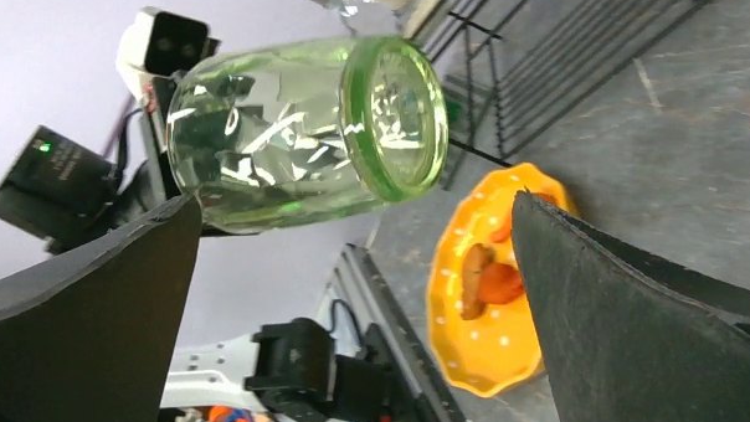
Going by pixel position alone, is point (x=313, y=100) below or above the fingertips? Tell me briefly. Point (x=313, y=100) appears above the fingertips in the camera image.
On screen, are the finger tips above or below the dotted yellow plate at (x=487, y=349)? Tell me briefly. In the picture, the finger tips are above the dotted yellow plate at (x=487, y=349).
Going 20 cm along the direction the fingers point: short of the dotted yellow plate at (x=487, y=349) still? no
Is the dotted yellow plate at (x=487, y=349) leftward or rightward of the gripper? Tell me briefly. To reach the dotted yellow plate at (x=487, y=349), the hand has to go right.
